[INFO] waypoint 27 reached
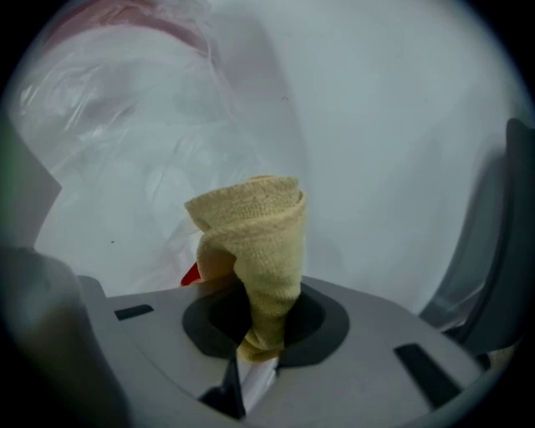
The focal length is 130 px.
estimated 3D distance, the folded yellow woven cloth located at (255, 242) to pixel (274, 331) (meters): 0.076
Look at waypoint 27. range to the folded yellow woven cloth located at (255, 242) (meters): 0.062
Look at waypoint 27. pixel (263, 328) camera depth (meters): 0.074
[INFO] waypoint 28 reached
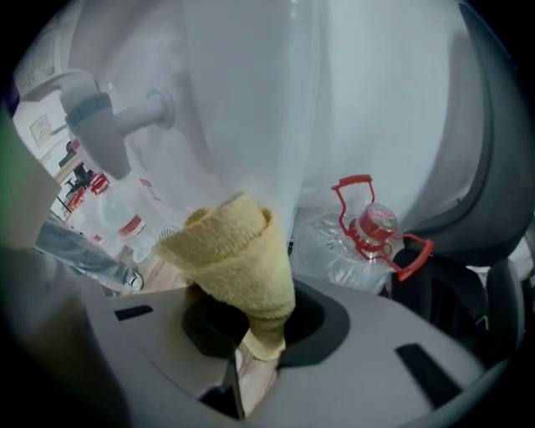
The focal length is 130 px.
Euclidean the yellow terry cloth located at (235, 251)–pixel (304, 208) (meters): 0.338
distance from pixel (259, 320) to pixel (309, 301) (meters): 0.034
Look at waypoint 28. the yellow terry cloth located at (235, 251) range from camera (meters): 0.059
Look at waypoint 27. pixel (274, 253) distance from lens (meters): 0.065
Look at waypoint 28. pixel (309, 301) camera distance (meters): 0.065
